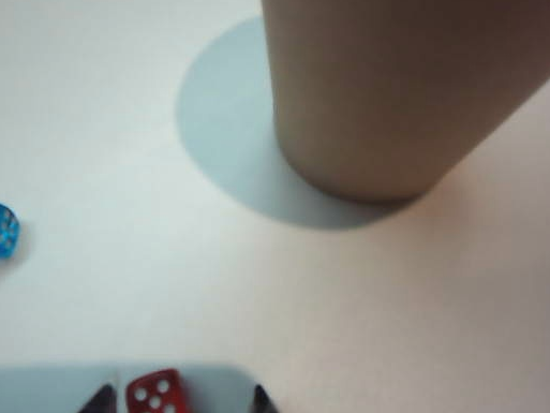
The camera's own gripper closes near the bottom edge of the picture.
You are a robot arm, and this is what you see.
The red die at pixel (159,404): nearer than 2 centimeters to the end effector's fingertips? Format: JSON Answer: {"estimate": true}
